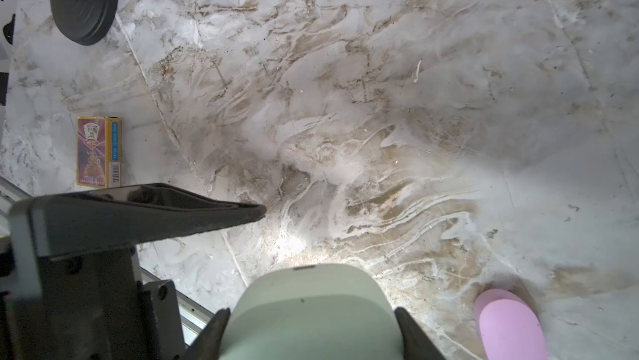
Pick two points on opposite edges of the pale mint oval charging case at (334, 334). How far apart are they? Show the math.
Actual span: about 5.5 cm
Endpoints: (224, 334), (402, 334)
Span in pixels = 402 - 224 = 178 px
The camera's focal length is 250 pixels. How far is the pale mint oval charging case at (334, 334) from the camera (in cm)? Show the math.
Depth = focal length * actual span / span in pixels = 250 * 5.5 / 178 = 7.7 cm
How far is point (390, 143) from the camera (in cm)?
23.6
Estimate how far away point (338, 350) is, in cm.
7.6
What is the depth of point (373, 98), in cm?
23.9
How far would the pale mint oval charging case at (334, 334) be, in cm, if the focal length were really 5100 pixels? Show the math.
Depth = focal length * actual span / span in pixels = 5100 * 5.5 / 178 = 157.6 cm
